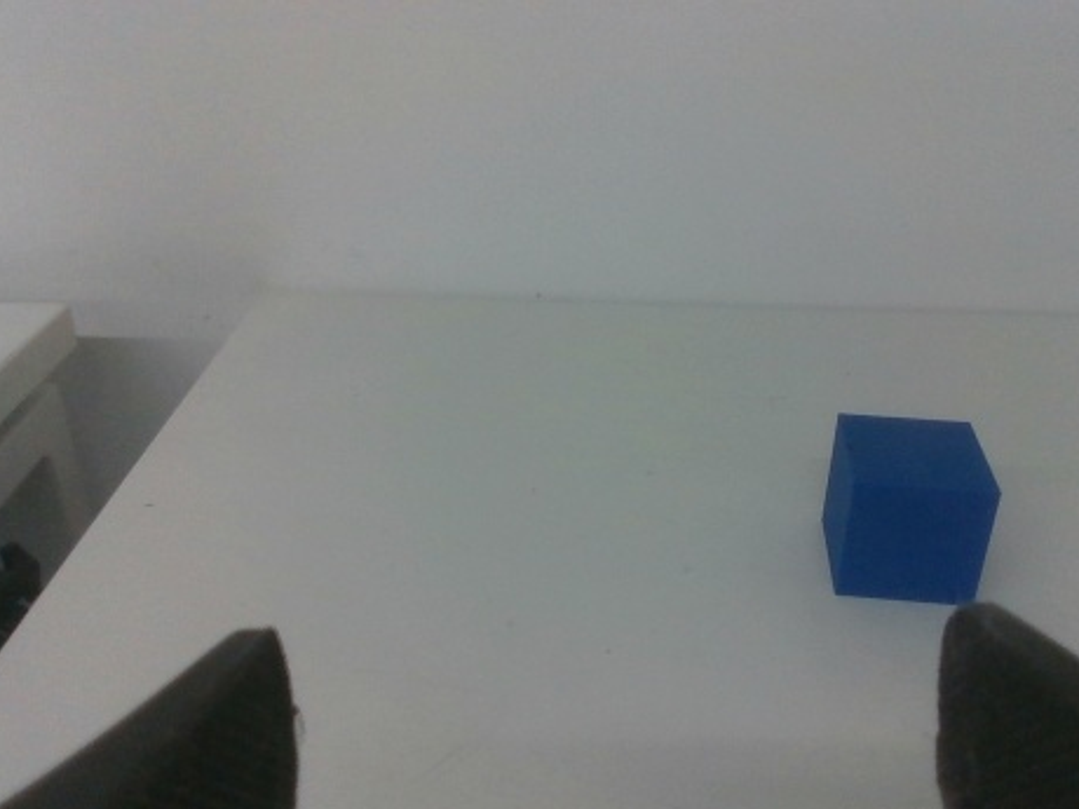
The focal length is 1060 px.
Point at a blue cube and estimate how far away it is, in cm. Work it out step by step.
Position in the image: (911, 491)
Edge pixels: (903, 600), (919, 420)
Size in pixels = √((919 - 903)² + (600 - 420)²) = 181 px
Actual size ≈ 6.7 cm
Depth = focal length · actual size / size in pixels = 1060 · 6.7 / 181 = 39.2 cm
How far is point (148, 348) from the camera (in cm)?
64.8
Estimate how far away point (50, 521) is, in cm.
59.6
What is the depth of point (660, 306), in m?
0.629
